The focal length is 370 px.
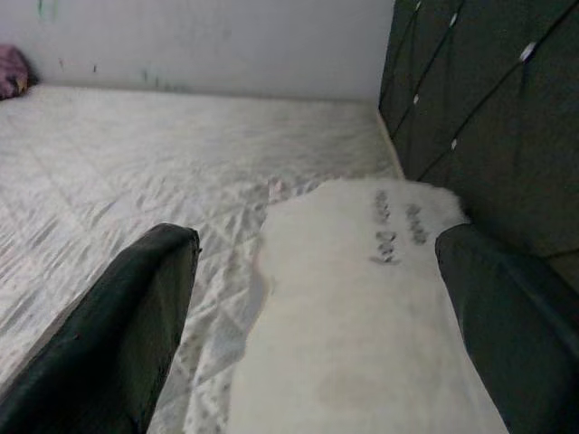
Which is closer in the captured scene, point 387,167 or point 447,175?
point 447,175

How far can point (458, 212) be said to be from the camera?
499 mm

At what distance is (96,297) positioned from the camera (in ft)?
0.210

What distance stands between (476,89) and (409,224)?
25.6 centimetres

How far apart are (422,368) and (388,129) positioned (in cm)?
86.8

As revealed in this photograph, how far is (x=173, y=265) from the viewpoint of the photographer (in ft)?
0.272

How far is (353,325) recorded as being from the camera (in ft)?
1.132

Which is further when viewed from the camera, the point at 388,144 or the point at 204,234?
the point at 388,144

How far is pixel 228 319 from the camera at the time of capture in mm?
542

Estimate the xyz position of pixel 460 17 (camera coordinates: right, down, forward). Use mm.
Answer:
(288, -330, 619)

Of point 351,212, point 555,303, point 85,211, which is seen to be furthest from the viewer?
point 85,211

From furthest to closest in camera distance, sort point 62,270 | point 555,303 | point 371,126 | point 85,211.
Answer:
point 371,126 → point 85,211 → point 62,270 → point 555,303

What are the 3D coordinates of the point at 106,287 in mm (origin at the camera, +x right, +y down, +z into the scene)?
(-33, 13, 66)

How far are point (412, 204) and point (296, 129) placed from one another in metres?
0.647

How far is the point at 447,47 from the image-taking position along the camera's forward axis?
669mm

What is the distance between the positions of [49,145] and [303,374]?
973 millimetres

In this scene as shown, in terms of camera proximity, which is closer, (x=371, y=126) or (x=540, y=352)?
(x=540, y=352)

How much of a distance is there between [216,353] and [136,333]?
0.469 metres

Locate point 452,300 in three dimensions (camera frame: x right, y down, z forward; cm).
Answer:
(4.5, 2.4, 10.1)

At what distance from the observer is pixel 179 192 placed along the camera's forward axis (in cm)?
80.2

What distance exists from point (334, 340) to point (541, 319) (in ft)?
0.925

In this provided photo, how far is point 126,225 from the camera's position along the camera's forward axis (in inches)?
27.68

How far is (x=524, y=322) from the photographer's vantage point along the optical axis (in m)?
0.069
